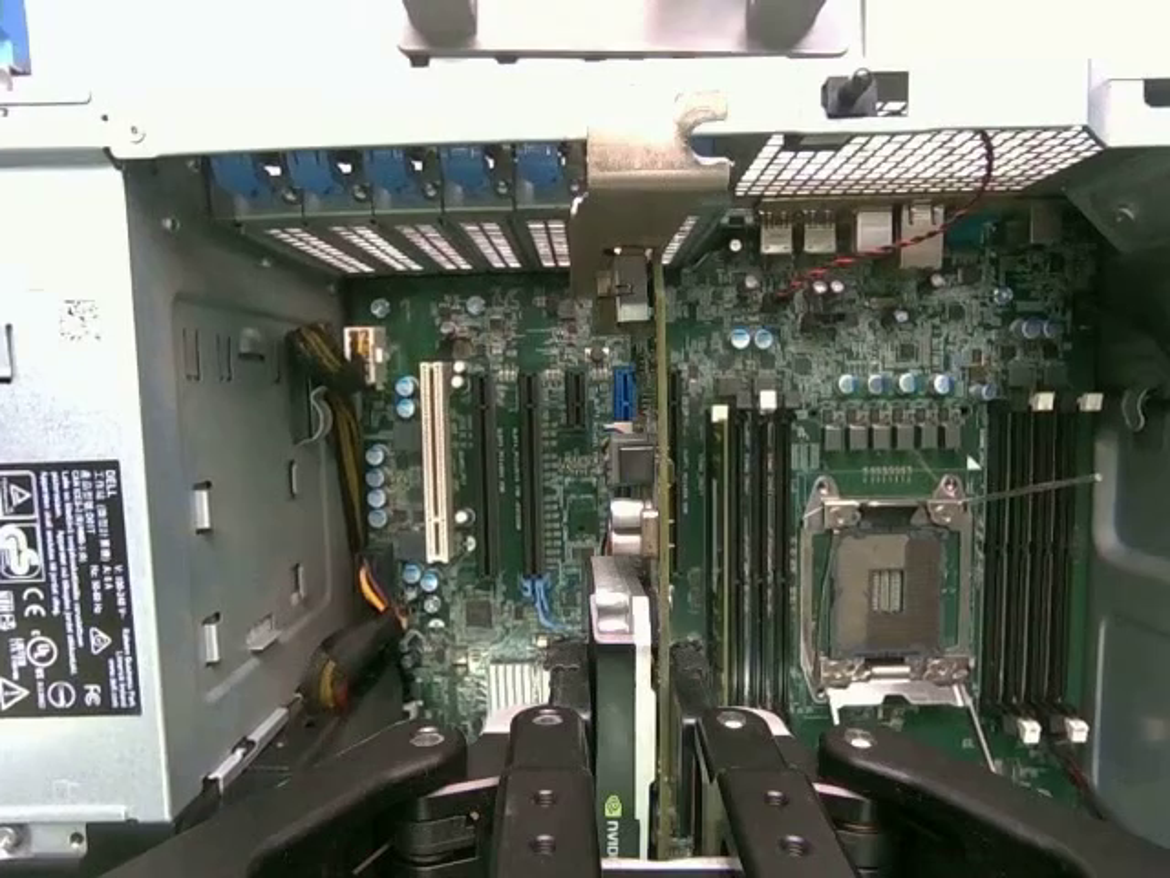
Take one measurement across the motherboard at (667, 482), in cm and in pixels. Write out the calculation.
Physical span ≈ 32.0 cm
Edges: (368, 466), (1087, 506)
Apparent span = √((1087 − 368)² + (506 − 466)²) = 720 px
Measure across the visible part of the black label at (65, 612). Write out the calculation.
Physical span ≈ 6.3 cm
Edges: (60, 463), (70, 713)
Apparent span = √((70 − 60)² + (713 − 463)²) = 250 px
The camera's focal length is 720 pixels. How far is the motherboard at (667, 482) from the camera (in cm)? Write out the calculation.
Distance = focal length × physical span ÷ apparent span = 720 × 32.0 ÷ 720 = 32.0 cm
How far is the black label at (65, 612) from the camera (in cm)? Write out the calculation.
Distance = focal length × physical span ÷ apparent span = 720 × 6.3 ÷ 250 = 18.1 cm
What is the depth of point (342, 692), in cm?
25.8
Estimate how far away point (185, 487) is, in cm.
19.3
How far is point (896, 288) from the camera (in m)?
0.311
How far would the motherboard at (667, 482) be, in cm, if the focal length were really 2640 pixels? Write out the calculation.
Distance = focal length × physical span ÷ apparent span = 2640 × 32.0 ÷ 720 = 117.3 cm
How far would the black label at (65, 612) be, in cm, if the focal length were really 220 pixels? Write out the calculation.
Distance = focal length × physical span ÷ apparent span = 220 × 6.3 ÷ 250 = 5.5 cm
